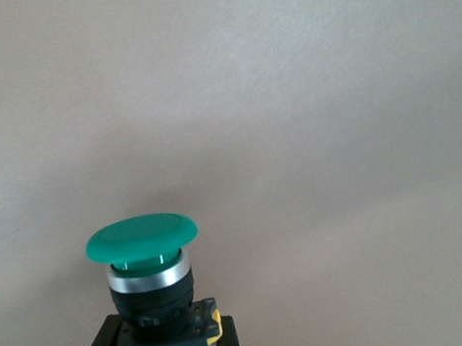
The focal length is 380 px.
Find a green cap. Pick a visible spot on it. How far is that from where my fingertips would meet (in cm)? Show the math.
Where the fingertips would meet: pixel (169, 334), depth: about 16.4 cm
Green cap: pixel (145, 241), depth: about 13.0 cm
Ahead = object depth - fingertip depth = 13.0 - 16.4 = -3.4 cm
Right of the fingertips: about -0.6 cm
Down from the fingertips: about -4.4 cm
Total distance = sqrt(ahead^2 + right^2 + down^2) = sqrt((-3.4)^2 + (-0.6)^2 + (-4.4)^2) = 5.6 cm
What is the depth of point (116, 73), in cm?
25.1
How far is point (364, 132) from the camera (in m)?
0.255
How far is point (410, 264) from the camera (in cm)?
27.6
